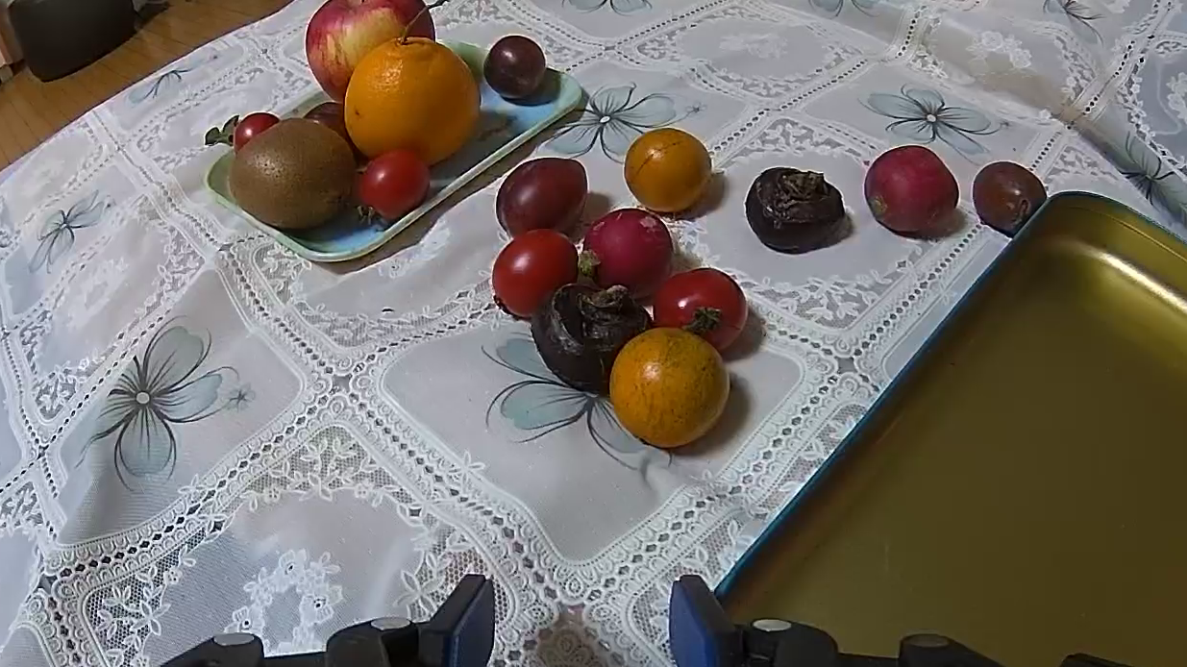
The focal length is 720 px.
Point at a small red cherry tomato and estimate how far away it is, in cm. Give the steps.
Pixel: (704, 299)
Endpoints: (659, 286), (745, 320)
Size in the image = sqrt((745 - 659)^2 + (320 - 286)^2) = 92 px
True size: about 3.2 cm
Depth = focal length * true size / size in the image = 720 * 3.2 / 92 = 25.0 cm
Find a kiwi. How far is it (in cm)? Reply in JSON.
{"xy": [292, 177], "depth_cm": 28.9}
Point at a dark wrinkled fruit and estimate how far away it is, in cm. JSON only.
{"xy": [794, 208], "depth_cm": 27.2}
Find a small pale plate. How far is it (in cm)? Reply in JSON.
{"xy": [506, 125], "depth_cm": 36.6}
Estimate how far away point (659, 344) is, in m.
0.222
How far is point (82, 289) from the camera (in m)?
0.314
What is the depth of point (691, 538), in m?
0.203
